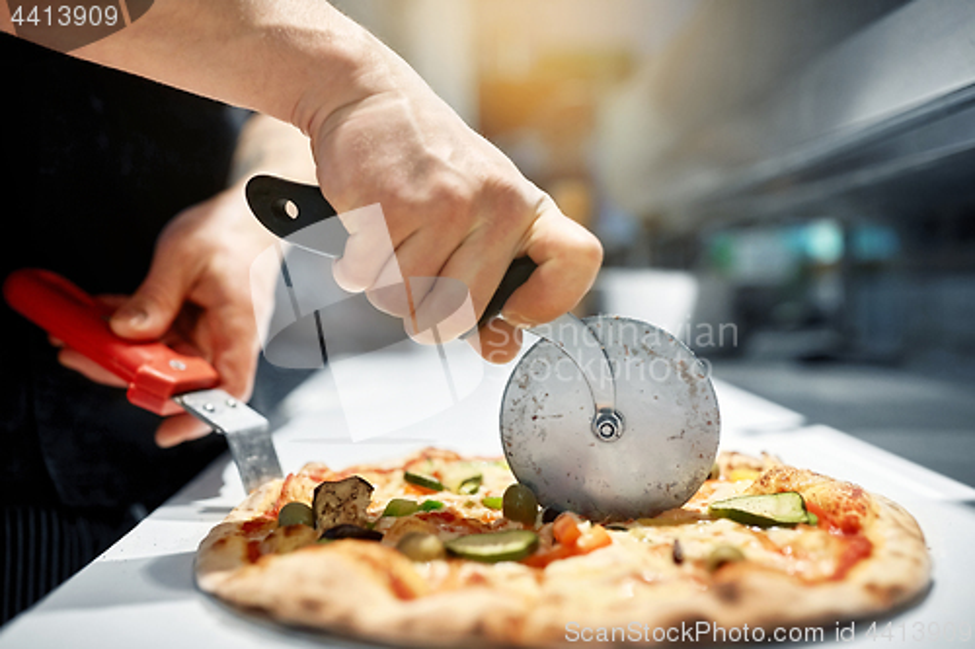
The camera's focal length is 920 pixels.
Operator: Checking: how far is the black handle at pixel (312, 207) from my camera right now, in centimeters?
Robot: 41.8cm
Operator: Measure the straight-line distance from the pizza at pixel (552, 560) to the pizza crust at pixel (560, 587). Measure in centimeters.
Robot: 3.7cm
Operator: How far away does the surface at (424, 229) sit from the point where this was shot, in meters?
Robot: 0.396m
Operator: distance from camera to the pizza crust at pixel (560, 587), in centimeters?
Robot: 34.9cm
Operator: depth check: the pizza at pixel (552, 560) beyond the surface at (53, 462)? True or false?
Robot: False
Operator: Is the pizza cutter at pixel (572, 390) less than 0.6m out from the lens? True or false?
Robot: True
